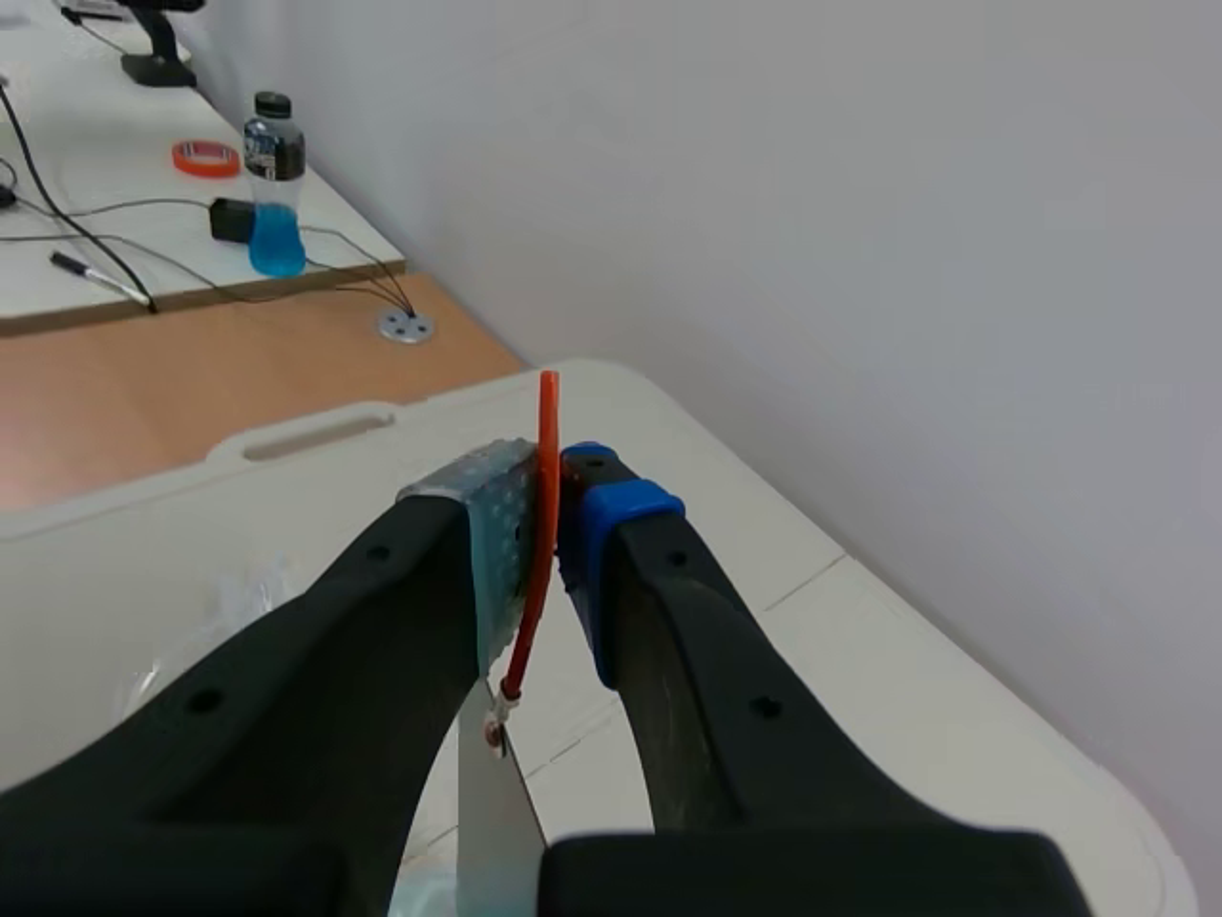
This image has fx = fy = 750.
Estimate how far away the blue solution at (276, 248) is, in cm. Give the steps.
Actual size ≈ 9.0 cm
Endpoints: (276, 205), (276, 276)
Size in pixels = 276 - 205 = 71 px
Depth = focal length · actual size / size in pixels = 750 · 9.0 / 71 = 95.1 cm
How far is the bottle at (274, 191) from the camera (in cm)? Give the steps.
Actual size ≈ 22.5 cm
Endpoints: (274, 92), (274, 276)
Size in pixels = 276 - 92 = 184 px
Depth = focal length · actual size / size in pixels = 750 · 22.5 / 184 = 91.7 cm
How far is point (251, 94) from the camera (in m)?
1.313
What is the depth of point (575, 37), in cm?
75.4
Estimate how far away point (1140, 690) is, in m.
0.556
